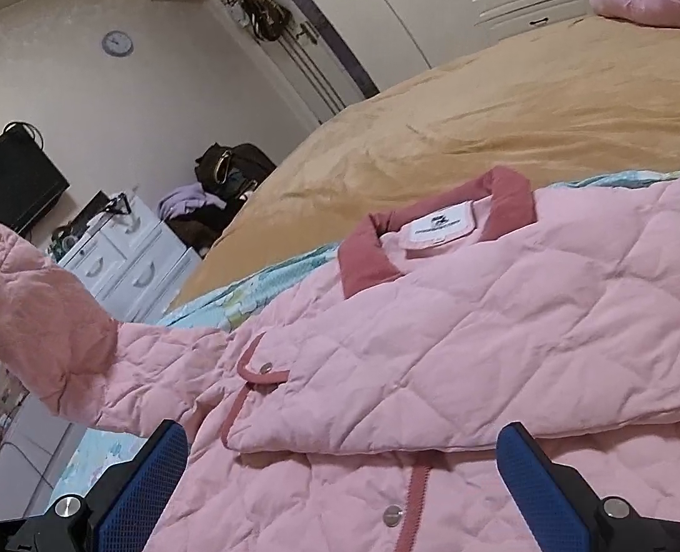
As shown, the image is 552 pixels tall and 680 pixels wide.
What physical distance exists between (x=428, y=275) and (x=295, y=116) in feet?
11.15

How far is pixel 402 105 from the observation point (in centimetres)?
113.5

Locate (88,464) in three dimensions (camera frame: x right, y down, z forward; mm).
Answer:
(-496, 350, 561)

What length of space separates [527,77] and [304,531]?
979 millimetres

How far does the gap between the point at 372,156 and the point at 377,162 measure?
2.89 inches

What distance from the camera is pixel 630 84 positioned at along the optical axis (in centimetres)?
47.4

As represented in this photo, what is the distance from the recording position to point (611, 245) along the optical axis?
224 millimetres

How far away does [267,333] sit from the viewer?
41.3 centimetres

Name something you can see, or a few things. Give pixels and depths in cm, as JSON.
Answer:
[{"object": "tan blanket", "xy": [531, 102], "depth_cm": 62.0}, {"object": "pink quilted jacket", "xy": [470, 358], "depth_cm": 22.8}]

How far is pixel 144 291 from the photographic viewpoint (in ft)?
5.05

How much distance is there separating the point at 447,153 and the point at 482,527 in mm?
581

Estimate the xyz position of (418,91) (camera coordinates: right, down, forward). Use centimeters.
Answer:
(26.1, -63.4, 118.1)

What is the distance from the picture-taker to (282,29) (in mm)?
2509

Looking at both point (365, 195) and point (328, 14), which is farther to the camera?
point (328, 14)

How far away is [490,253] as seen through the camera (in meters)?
0.29

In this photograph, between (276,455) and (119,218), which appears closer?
(276,455)

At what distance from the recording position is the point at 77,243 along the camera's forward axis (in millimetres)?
1339

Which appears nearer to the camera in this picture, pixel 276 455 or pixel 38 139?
pixel 276 455
